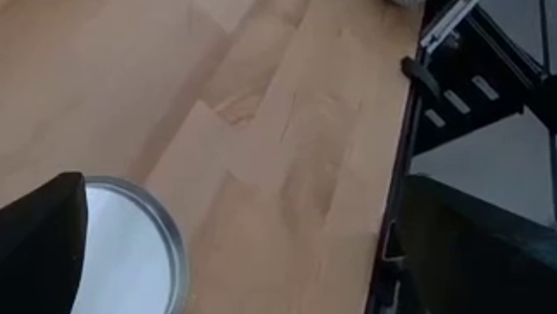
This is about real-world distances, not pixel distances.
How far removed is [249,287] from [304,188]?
0.338 feet

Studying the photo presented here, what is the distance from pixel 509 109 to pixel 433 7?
211 millimetres

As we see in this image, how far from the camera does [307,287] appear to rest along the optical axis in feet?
1.361

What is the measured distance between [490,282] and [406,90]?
0.562m

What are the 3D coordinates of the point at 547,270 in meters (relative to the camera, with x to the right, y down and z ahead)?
(0.033, 0.014, 0.075)

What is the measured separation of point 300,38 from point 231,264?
247 millimetres

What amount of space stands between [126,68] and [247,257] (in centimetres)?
15.4

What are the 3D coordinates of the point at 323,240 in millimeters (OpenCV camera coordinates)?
(32, 63, 445)

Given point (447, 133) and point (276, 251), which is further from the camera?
point (447, 133)

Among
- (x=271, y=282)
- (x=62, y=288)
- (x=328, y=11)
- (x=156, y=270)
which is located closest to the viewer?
(x=62, y=288)

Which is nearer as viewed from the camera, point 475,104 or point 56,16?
point 56,16

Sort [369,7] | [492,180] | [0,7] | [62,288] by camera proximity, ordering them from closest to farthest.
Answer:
[62,288] < [0,7] < [369,7] < [492,180]

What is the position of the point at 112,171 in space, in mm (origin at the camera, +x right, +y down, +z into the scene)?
(-102, 9, 337)

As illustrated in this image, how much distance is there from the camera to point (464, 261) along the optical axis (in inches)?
3.59

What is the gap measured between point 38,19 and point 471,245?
32.5 cm

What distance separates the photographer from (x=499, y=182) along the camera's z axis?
8.460 ft

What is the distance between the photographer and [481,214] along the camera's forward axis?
91 millimetres

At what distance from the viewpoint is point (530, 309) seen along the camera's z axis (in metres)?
0.078

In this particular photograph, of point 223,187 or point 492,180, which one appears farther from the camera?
point 492,180

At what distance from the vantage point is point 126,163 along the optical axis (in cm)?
34.6

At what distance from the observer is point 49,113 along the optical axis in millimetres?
320

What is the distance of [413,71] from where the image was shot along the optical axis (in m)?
0.644

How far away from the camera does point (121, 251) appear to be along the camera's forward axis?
21.9 cm
